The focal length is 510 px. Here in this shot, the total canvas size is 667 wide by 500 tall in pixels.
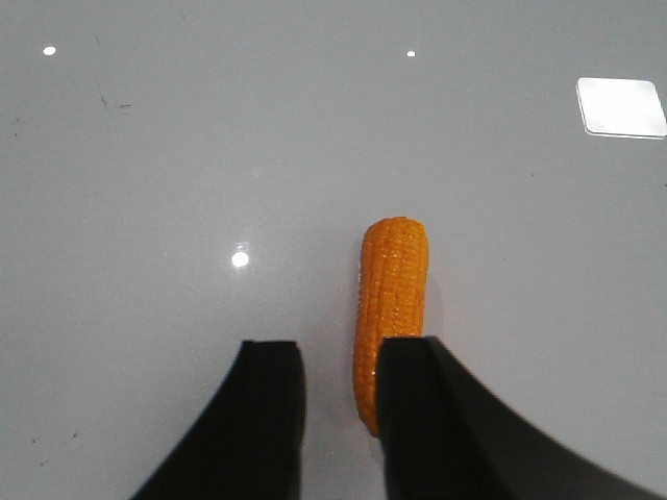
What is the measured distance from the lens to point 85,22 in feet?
1.739

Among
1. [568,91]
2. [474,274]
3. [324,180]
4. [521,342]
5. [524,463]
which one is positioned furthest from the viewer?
[568,91]

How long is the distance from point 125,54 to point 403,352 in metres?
0.486

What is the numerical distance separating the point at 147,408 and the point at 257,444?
0.262m

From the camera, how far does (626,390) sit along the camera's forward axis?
0.312 meters

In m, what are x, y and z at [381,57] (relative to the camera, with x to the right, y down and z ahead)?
(0.049, -0.171, 0.488)

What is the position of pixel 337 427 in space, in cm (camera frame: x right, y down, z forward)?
(0.4, 11.2, 30.4)

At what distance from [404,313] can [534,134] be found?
0.731 feet

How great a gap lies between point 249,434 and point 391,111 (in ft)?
1.301

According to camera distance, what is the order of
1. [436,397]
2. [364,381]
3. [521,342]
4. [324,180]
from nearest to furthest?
[436,397] → [364,381] → [521,342] → [324,180]

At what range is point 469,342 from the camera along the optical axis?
0.331 metres

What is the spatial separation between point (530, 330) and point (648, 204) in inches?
5.77

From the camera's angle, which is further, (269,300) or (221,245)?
(221,245)

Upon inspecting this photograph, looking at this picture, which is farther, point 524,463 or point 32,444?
point 32,444

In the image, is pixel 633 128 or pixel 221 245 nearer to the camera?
pixel 221 245

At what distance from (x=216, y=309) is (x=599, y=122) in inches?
13.67

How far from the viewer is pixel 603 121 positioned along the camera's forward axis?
1.426 ft

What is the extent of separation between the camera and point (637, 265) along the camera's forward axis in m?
0.359

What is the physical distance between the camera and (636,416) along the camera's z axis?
0.996 feet

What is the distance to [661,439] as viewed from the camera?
0.296 metres

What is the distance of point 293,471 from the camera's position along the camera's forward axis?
79 mm

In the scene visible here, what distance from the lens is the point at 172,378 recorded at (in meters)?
0.323

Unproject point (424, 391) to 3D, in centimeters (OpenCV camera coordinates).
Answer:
(1.8, 2.9, 9.9)
